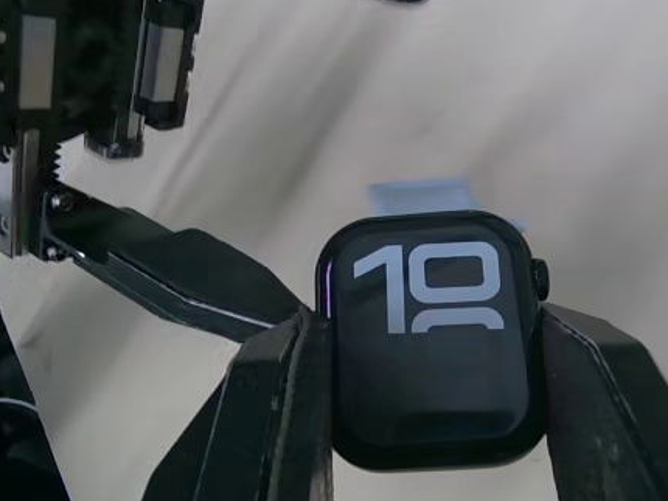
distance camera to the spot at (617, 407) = 65 millimetres
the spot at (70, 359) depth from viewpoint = 331 millimetres
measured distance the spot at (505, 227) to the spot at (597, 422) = 39 millimetres
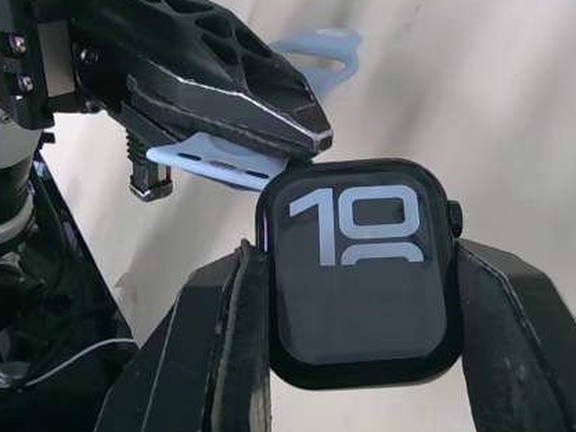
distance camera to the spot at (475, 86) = 185 millimetres
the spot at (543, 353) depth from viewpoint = 64 millimetres
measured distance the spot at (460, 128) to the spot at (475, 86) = 15 millimetres
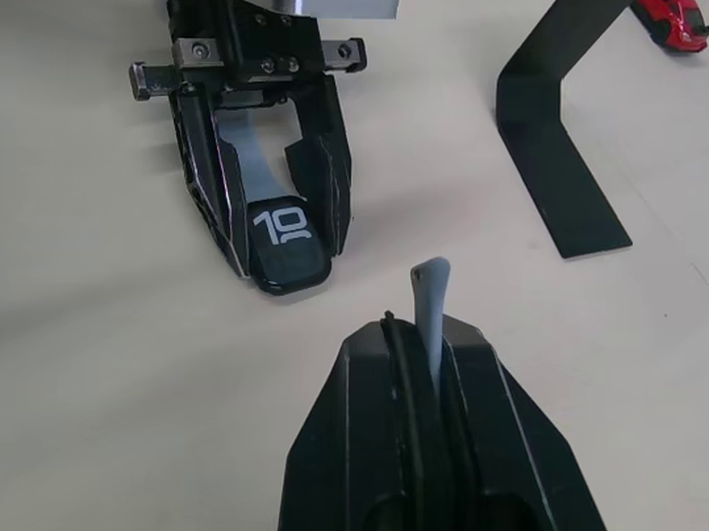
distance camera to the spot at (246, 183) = 233 millimetres
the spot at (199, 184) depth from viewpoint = 197 millimetres
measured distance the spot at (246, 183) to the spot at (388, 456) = 190 millimetres
